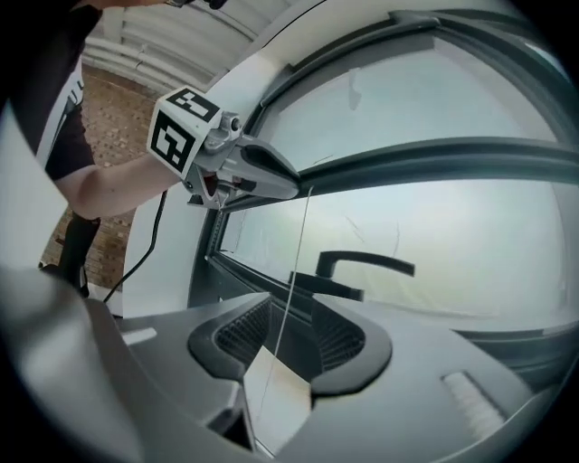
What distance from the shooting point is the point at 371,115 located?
0.730 feet

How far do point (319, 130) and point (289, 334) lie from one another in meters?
0.447

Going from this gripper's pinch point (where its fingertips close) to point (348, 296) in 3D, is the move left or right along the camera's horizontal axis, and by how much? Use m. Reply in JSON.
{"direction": "right", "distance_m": 0.074}

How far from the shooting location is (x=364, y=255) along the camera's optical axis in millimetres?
168

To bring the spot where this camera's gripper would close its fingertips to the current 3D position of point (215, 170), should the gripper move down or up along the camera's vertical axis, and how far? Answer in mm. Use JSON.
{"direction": "up", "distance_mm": 108}

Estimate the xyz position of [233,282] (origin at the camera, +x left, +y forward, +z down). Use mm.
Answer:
(126, 272, 123)

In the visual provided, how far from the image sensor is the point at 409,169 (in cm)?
9.4

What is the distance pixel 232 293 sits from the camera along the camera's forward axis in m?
0.274

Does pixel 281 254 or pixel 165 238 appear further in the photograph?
pixel 165 238

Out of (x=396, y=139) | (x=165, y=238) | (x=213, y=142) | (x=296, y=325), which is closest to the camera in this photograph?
(x=213, y=142)

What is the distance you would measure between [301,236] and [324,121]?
1.084 feet

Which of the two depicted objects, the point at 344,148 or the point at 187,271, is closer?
the point at 344,148

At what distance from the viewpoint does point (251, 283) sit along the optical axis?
23.7 cm

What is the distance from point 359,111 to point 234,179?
332 mm

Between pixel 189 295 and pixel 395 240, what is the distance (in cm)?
60.8

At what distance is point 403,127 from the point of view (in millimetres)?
171

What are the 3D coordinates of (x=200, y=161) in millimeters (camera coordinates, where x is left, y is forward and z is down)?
(88, 109, -63)

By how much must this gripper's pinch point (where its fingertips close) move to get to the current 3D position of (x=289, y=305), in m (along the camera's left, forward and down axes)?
(-0.004, 0.062, 0.053)

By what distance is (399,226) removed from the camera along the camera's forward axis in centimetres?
15.3

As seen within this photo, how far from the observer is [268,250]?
323mm

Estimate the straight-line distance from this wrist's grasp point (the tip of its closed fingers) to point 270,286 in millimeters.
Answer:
110

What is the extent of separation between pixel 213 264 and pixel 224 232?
115 mm

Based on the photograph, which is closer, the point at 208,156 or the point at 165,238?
the point at 208,156

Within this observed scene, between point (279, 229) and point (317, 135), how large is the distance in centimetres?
27.4

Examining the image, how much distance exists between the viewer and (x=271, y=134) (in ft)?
1.812

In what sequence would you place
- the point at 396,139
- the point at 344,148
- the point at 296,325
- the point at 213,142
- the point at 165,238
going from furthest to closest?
1. the point at 165,238
2. the point at 344,148
3. the point at 396,139
4. the point at 296,325
5. the point at 213,142

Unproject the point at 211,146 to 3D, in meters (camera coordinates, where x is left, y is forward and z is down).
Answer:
(0.080, 0.112, -0.080)
